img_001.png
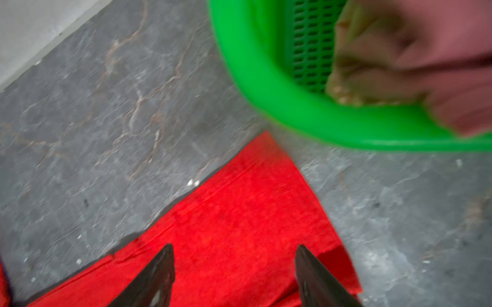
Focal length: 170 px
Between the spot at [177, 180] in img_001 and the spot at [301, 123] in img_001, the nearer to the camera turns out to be the spot at [301, 123] in img_001.
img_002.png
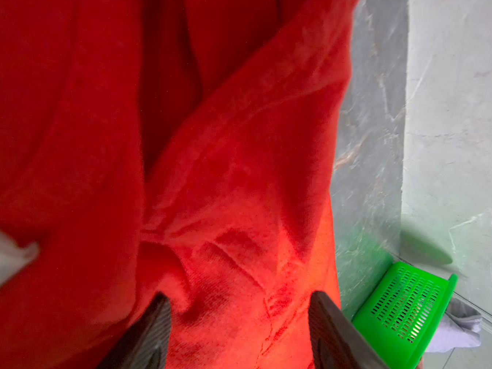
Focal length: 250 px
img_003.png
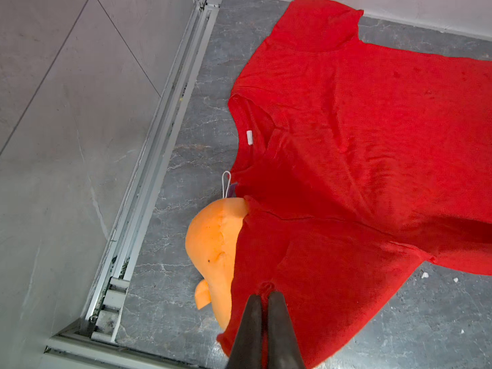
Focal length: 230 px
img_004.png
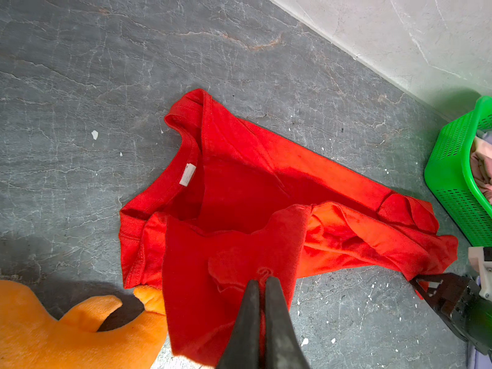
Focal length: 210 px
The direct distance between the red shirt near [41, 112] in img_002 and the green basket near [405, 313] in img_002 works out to 56.3 centimetres.
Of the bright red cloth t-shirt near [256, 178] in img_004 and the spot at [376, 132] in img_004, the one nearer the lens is the bright red cloth t-shirt near [256, 178] in img_004.
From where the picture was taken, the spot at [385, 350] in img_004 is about 34.4 centimetres away.
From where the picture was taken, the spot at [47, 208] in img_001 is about 20.6 centimetres away.
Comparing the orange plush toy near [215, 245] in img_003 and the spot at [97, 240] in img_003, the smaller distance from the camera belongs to the orange plush toy near [215, 245] in img_003.
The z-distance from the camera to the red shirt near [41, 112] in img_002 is 5.0 centimetres.
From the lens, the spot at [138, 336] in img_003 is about 36.9 centimetres away.
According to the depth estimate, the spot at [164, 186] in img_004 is 26.1 centimetres from the camera.
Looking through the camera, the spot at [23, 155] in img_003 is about 27.4 centimetres away.
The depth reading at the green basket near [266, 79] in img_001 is 6.9 centimetres.
